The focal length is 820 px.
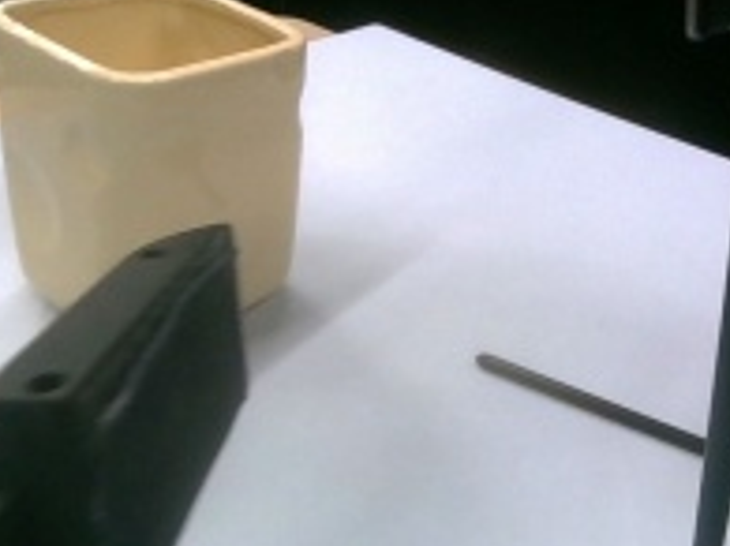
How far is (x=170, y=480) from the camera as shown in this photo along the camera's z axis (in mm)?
81

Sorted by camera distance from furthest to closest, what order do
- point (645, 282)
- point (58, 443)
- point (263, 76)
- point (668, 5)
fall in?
1. point (668, 5)
2. point (645, 282)
3. point (263, 76)
4. point (58, 443)

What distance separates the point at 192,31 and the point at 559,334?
193mm

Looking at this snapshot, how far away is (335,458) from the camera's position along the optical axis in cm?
27.7

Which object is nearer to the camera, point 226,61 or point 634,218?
point 226,61

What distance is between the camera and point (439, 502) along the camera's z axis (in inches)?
10.41

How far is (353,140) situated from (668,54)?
1.975 feet

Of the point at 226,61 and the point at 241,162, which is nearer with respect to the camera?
the point at 226,61

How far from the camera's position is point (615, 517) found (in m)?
0.264

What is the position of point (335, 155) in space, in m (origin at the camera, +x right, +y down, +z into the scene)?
(-0.016, -0.066, 0.457)

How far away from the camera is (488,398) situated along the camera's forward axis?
30.6cm

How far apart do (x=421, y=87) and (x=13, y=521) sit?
513 millimetres

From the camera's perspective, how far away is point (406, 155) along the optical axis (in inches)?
18.33

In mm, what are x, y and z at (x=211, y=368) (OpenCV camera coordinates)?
(-16, 10, 91)

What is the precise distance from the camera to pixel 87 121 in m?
0.254

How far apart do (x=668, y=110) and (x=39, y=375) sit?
98.0 cm

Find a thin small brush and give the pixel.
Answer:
(686, 439)

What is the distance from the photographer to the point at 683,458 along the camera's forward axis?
0.288m
